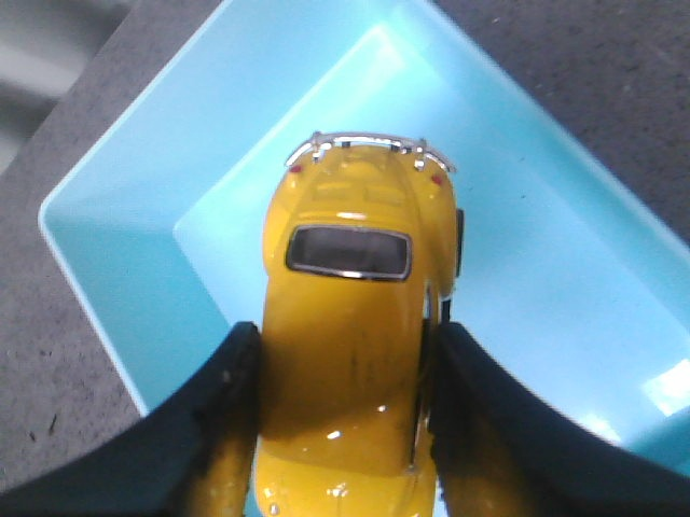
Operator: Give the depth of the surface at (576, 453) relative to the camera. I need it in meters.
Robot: 0.066 m
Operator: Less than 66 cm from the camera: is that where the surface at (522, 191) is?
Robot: Yes
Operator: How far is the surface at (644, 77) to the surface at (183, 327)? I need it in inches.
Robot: 11.9 in
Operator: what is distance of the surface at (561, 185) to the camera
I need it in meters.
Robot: 0.291 m
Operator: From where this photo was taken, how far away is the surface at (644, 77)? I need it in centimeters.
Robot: 29.0 cm
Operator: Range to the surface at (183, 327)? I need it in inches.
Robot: 13.1 in
